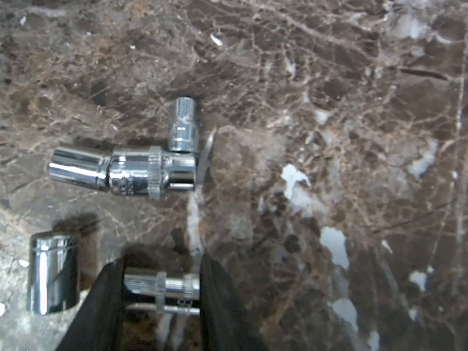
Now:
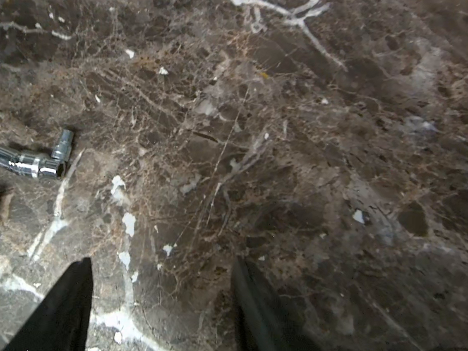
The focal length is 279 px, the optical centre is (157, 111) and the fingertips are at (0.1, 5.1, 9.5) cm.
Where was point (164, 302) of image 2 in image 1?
out of view
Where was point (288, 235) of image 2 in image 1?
out of view
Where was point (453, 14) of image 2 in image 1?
out of view
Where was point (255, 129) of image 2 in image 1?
out of view
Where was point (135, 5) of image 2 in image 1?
out of view
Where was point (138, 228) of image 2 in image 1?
[354, 251]
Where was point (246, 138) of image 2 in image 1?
out of view
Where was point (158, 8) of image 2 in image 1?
out of view
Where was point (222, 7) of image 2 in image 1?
out of view
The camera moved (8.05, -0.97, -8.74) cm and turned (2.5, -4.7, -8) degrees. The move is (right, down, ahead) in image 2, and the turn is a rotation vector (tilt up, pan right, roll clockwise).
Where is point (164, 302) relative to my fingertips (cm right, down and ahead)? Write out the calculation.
Match in image 1: out of view, so can't triangulate
Depth by eye ≈ 16.4 cm
Right of the camera ≈ 0.4 cm
Down from the camera ≈ 10.5 cm
From the fingertips = (right, down, depth) - fingertips = (0.4, 10.5, 16.4) - (0.1, 5.1, 9.5) = (0.3, 5.4, 6.9) cm
If I closed now, would that point be between the fingertips? no
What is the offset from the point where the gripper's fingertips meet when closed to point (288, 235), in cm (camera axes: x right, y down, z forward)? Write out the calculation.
Match in image 1: out of view, so can't triangulate
Depth by eye ≈ 16.7 cm
Right of the camera ≈ 7.8 cm
Down from the camera ≈ 6.9 cm
From the fingertips = (right, down, depth) - fingertips = (7.8, 6.9, 16.7) - (0.1, 5.1, 9.5) = (7.7, 1.8, 7.2) cm
If I closed now, would that point be between the fingertips? no
